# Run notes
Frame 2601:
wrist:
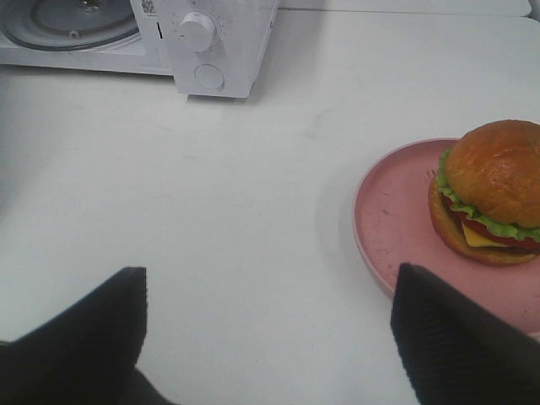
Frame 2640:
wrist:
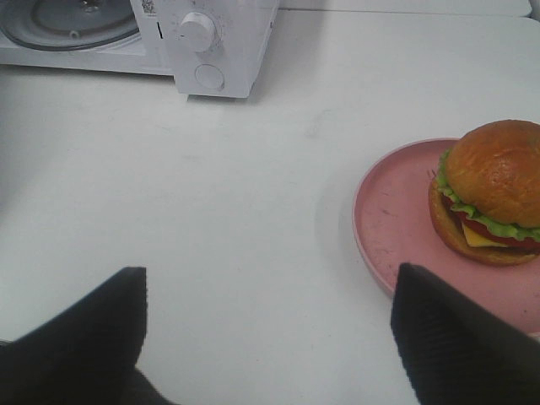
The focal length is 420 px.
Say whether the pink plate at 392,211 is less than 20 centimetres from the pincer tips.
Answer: No
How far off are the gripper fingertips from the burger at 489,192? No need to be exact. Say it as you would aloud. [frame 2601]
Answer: Twenty-five centimetres
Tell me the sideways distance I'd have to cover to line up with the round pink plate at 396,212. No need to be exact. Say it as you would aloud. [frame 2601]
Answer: Thirteen centimetres to the right
